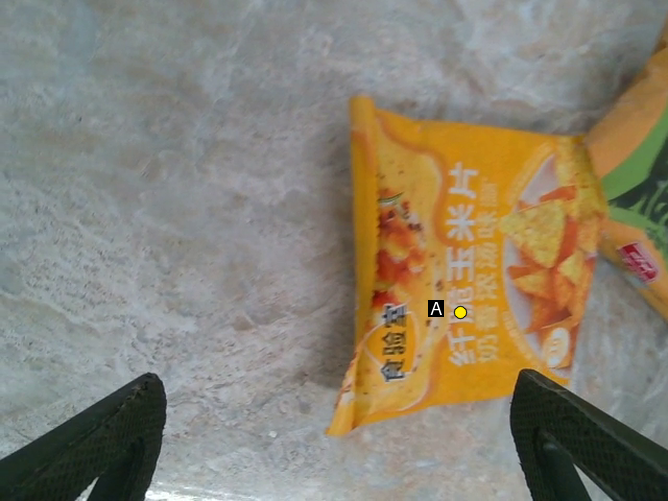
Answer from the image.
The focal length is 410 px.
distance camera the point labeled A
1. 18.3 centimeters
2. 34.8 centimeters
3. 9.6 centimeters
1. 18.3 centimeters
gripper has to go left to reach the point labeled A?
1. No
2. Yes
1. No
